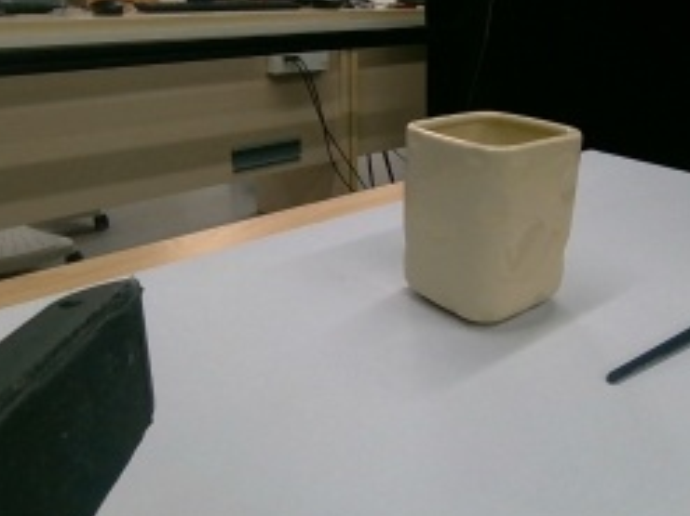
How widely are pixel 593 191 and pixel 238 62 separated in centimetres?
112.1

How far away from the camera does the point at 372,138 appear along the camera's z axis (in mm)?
1820

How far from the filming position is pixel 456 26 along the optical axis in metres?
1.399

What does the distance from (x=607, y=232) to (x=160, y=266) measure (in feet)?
1.144

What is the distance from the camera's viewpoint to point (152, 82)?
140.3 centimetres

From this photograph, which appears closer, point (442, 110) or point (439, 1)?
point (439, 1)

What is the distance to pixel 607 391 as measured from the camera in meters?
0.293

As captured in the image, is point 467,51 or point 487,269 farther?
point 467,51

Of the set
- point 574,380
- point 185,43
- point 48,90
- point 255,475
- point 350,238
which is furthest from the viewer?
point 48,90

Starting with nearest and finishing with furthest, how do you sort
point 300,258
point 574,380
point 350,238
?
point 574,380 → point 300,258 → point 350,238

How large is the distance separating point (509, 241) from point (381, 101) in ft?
5.004

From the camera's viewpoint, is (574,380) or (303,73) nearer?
(574,380)

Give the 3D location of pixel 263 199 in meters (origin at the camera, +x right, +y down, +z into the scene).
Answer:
(-0.294, -0.216, 2.242)

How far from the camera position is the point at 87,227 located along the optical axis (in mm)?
2172

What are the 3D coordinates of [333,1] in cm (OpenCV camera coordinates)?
(-2.9, -71.7, 169.8)

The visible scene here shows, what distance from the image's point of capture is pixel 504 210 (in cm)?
31.6

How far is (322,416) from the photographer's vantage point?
282 mm

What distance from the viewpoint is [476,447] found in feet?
0.850

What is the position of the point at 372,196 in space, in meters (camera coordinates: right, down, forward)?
(0.030, -0.065, 0.643)

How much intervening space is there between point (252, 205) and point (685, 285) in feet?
6.792

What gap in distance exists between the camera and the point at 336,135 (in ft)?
5.706

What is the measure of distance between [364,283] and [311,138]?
4.419 feet

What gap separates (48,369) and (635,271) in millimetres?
418
